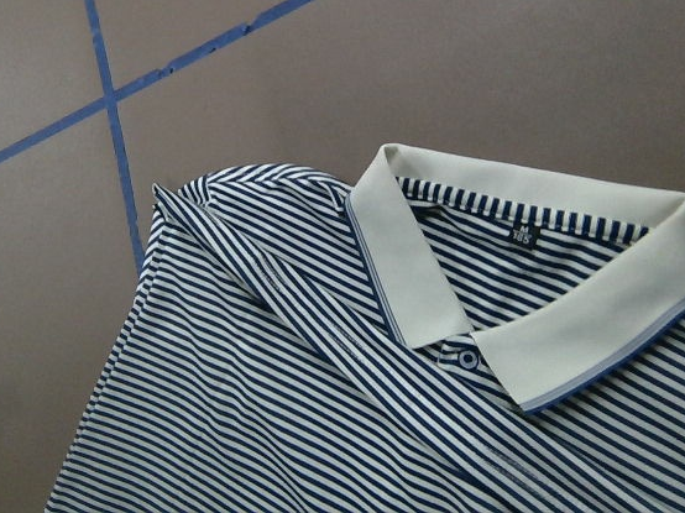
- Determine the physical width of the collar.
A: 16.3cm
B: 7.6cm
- A
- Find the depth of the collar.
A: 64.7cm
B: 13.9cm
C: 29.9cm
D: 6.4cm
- C
